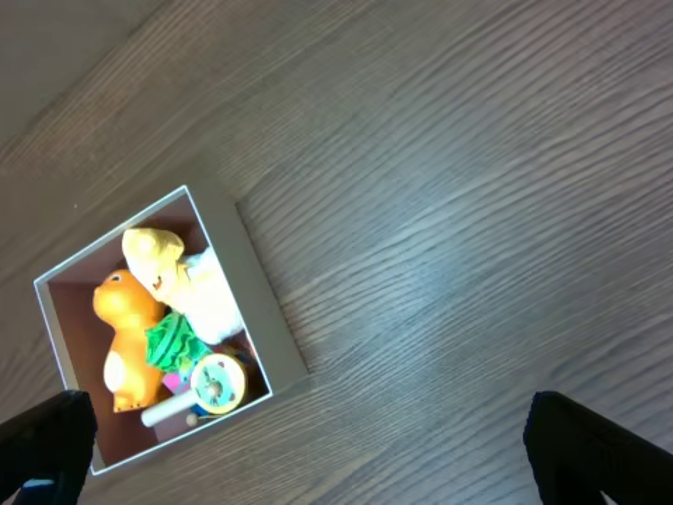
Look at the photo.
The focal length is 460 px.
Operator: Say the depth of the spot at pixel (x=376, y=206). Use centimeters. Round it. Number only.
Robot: 43
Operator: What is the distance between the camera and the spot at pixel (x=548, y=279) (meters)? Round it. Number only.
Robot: 0.39
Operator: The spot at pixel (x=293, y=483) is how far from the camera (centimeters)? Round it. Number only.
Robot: 43
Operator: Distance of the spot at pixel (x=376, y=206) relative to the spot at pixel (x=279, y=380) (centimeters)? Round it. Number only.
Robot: 18
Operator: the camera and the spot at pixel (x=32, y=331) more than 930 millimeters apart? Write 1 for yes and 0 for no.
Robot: 0
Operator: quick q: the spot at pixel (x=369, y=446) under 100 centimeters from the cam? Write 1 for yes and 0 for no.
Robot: 1
